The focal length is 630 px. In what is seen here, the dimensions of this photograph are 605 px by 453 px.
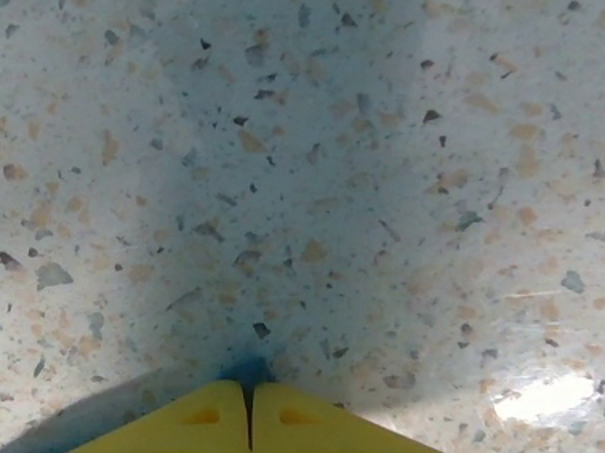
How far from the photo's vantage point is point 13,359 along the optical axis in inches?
3.76

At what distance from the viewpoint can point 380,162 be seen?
3.36 inches

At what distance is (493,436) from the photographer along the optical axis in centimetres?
9.9

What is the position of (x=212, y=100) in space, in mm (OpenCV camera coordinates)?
(-12, -17, 82)

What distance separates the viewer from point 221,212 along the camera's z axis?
0.287 feet

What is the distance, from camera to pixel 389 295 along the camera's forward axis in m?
0.092

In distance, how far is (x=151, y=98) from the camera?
82 millimetres

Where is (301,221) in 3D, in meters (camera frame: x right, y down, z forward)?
(0.000, -0.001, 0.088)

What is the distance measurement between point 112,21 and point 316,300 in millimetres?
48

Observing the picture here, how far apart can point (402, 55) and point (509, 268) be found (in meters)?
0.033

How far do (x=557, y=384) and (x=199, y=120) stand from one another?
0.064 metres

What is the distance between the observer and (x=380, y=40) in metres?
0.080

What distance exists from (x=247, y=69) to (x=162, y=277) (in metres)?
0.033

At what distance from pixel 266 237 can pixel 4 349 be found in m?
0.045

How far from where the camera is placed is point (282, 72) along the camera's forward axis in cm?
8.1

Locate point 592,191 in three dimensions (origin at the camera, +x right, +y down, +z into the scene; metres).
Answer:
(0.038, -0.005, 0.087)

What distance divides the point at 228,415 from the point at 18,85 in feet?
0.171

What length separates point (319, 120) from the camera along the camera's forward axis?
0.083 meters
